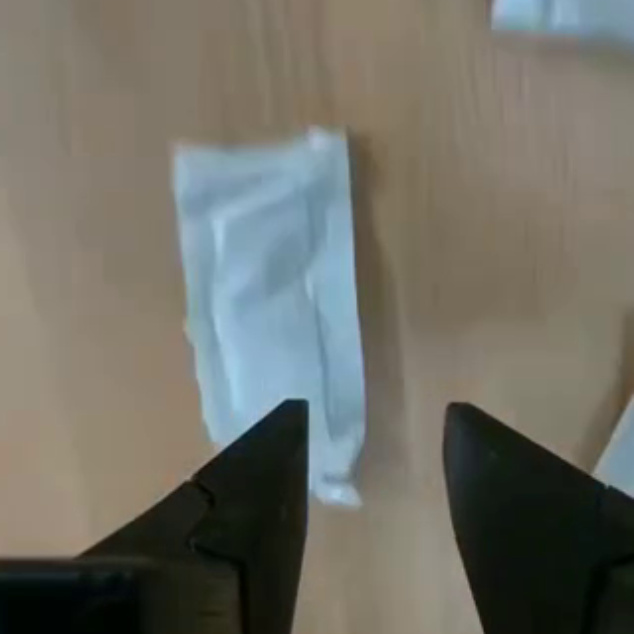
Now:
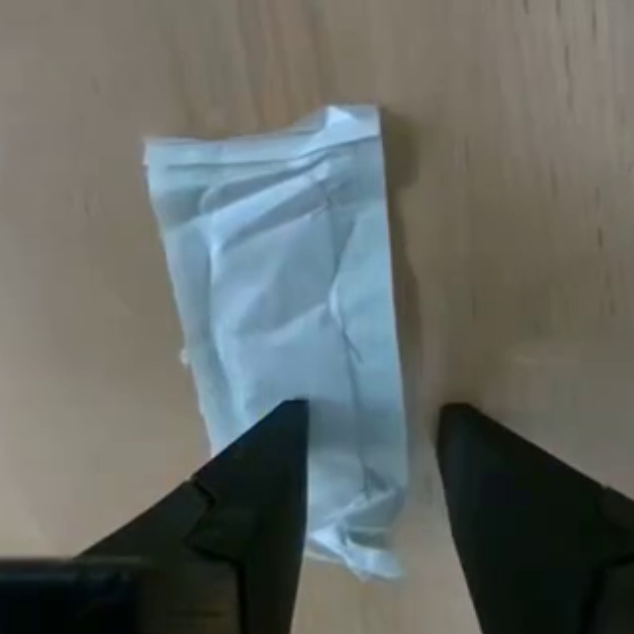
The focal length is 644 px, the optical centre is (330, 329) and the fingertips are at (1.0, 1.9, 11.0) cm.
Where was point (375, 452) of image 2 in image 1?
[339, 405]
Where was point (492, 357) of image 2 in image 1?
[444, 334]
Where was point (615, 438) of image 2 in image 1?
[541, 402]
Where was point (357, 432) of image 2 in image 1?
[324, 390]
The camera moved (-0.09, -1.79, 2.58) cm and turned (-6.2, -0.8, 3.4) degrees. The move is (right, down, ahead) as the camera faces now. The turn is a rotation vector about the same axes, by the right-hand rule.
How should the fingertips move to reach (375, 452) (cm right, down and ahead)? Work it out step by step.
Same point in image 1: (339, 405)
Lens distortion: small
With the camera's turn undone = (339, 405) rotated by (6.2, 0.8, -3.4) degrees = (350, 334)
Parallax in y = 334 - 452 = -118 px
Pixels from centre = 334 - 329 = 5 px
Depth = (focal length * move down - pixels from centre * move ahead) / parallax = (644 * (-1.79) - 5 * 2.58) / (-118) = (-1152.76 - 12.9) / (-118) = -1165.66 / (-118) = 9.9 cm
Right of the camera = (x - centre x) * depth / focal length = (375 - 330) * 9.9 / 644 = 0.7 cm
Down from the camera = (y - centre y) * depth / focal length = (452 - 329) * 9.9 / 644 = 1.9 cm
Offset = (right, down, depth) - fingertips = (0.7, 1.9, 9.9) - (1.0, 1.9, 11.0) = (-0.3, 0.0, -1.1) cm
Between the fingers? yes
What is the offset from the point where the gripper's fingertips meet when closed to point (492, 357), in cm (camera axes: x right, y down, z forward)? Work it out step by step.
Same point in image 1: (444, 334)
Lens distortion: small
With the camera's turn undone = (444, 334) rotated by (6.2, 0.8, -3.4) degrees = (452, 257)
Parallax in y = 257 - 357 = -100 px
Pixels from centre = 257 - 329 = -72 px
Depth = (focal length * move down - pixels from centre * move ahead) / parallax = (644 * (-1.79) - (-72) * 2.58) / (-100) = (-1152.76 - (-185.76)) / (-100) = -967 / (-100) = 9.7 cm
Right of the camera = (x - centre x) * depth / focal length = (492 - 330) * 9.7 / 644 = 2.4 cm
Down from the camera = (y - centre y) * depth / focal length = (357 - 329) * 9.7 / 644 = 0.4 cm
Offset = (right, down, depth) - fingertips = (2.4, 0.4, 9.7) - (1.0, 1.9, 11.0) = (1.4, -1.5, -1.3) cm
Between the fingers? no
